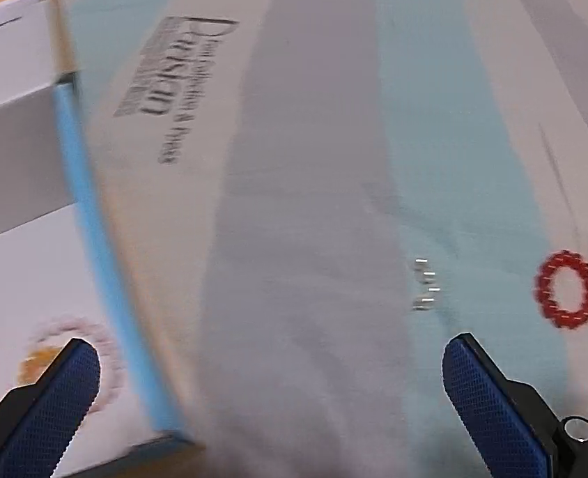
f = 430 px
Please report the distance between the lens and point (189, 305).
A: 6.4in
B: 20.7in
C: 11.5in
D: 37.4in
C: 11.5in
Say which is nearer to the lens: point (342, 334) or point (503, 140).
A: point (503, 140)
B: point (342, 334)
B: point (342, 334)
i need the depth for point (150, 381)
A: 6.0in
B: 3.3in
A: 6.0in
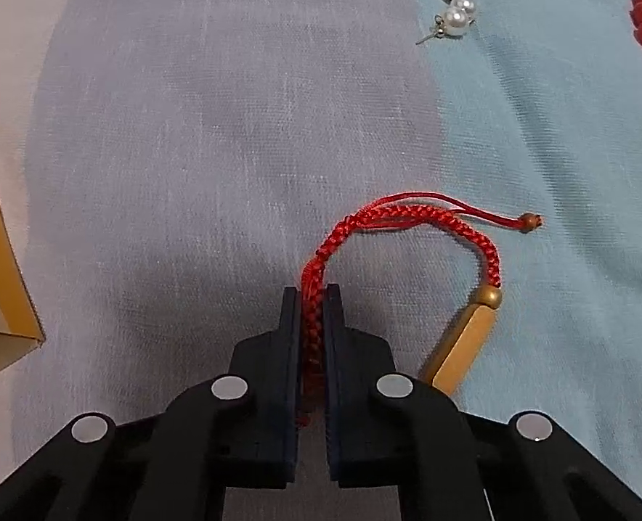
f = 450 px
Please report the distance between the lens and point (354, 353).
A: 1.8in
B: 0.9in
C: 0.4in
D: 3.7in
D: 3.7in
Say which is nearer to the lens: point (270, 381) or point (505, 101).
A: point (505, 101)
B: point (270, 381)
B: point (270, 381)
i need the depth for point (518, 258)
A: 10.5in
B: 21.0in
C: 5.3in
C: 5.3in
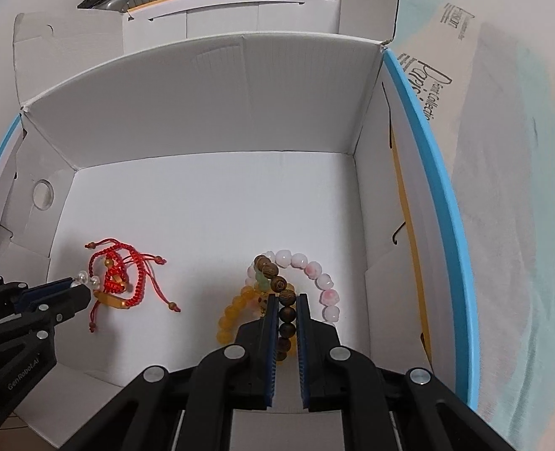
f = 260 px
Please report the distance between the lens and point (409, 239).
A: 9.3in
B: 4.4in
B: 4.4in
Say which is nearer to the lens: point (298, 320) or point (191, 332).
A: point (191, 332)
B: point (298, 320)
B: point (298, 320)
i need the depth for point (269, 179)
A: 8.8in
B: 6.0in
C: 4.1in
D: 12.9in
A: 8.8in
